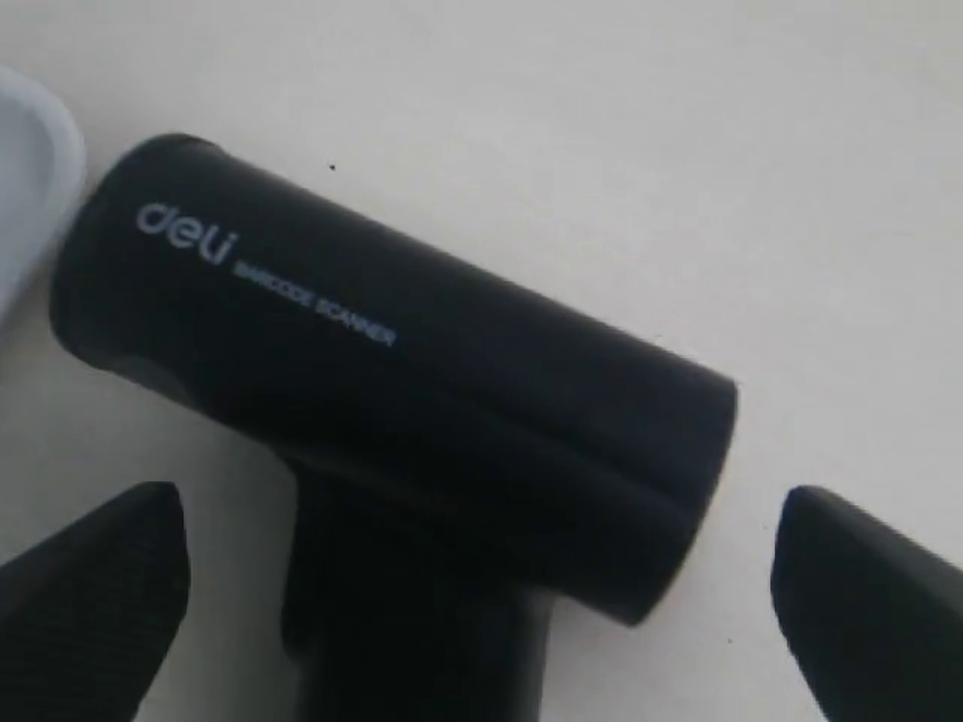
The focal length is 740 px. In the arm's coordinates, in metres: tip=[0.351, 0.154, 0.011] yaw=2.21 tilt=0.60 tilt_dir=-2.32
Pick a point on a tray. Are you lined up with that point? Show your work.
Tray: pixel (23, 164)
Where the gripper would land if it went straight down: (476, 529)
Error right in the picture ~ -0.135 m
Error up in the picture ~ 0.095 m
Picture right, in the arm's axes = (cos(yaw), sin(yaw)) = (cos(2.21), sin(2.21)) = (-0.597, 0.803)
Picture up, in the arm's axes = (-sin(yaw), cos(yaw)) = (-0.803, -0.597)
Move = error right * picture right + error up * picture up = -0.135 * (-0.597, 0.803) + 0.095 * (-0.803, -0.597) = (0.004, -0.165) m
New position = tip + move = (0.351, 0.154) + (0.004, -0.165) = (0.355, -0.011) m
Length of the move = sqrt(0.004**2 + (-0.165)**2) = 0.165 m
Lined up (within 0.02 m)? 0.165 >= 0.02, so no
